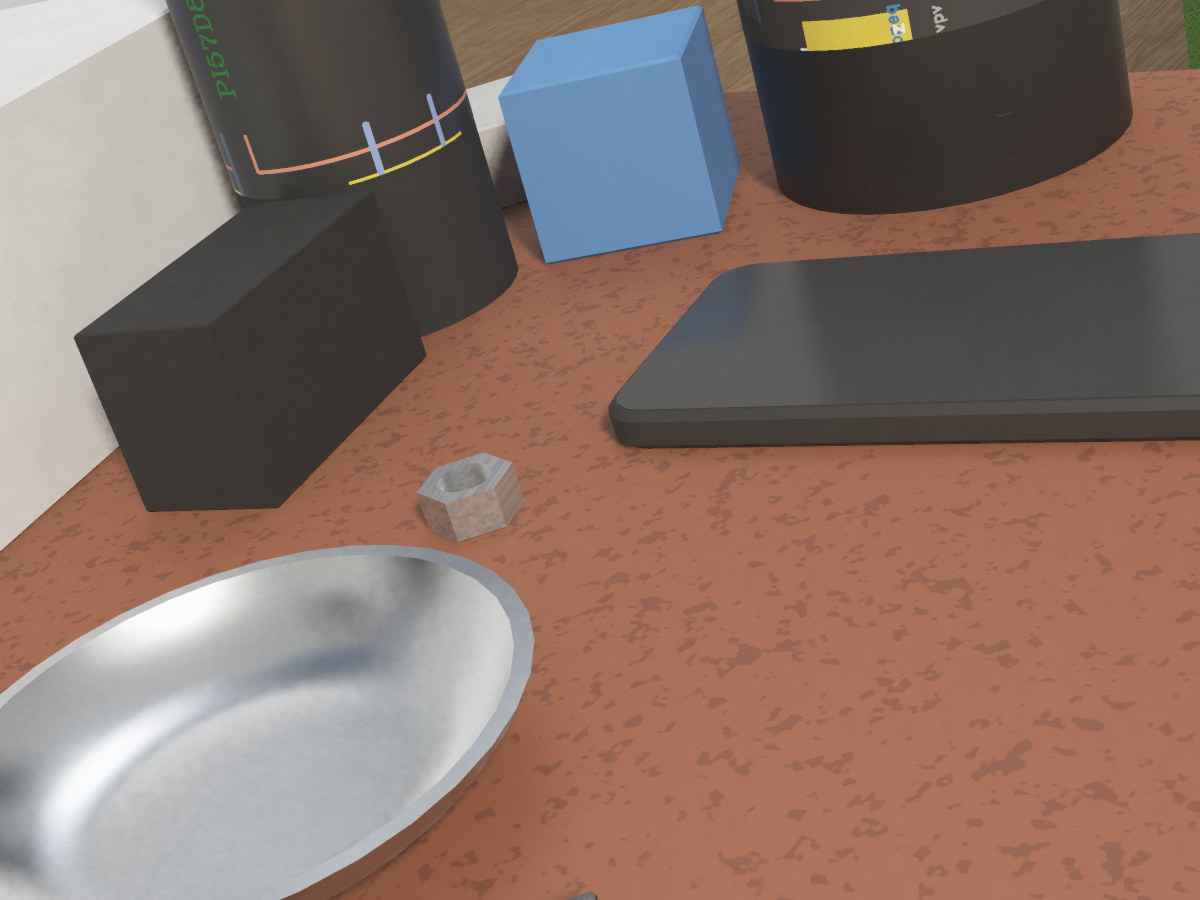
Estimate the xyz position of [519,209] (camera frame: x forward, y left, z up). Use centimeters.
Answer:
(49.1, 2.2, 6.6)

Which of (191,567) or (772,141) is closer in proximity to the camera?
(191,567)

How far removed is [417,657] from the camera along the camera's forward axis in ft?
0.93

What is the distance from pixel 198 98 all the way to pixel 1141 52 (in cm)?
251.4

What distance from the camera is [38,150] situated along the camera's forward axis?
39.2cm

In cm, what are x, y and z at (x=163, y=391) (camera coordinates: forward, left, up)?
(35.6, 8.6, 1.2)

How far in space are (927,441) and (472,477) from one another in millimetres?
85

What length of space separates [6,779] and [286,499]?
102 millimetres

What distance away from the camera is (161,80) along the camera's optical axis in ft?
1.41

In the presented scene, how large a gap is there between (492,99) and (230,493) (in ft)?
0.61

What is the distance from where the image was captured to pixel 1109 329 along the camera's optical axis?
31.8 centimetres

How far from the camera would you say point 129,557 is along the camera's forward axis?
14.11 inches

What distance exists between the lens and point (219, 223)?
1.472 ft

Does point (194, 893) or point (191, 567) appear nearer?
point (194, 893)

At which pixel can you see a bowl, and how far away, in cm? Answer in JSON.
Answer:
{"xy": [259, 729], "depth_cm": 28.1}

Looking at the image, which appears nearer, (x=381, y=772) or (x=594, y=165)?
(x=381, y=772)

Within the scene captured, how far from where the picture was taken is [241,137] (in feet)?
1.34

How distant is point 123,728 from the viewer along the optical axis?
11.29 inches
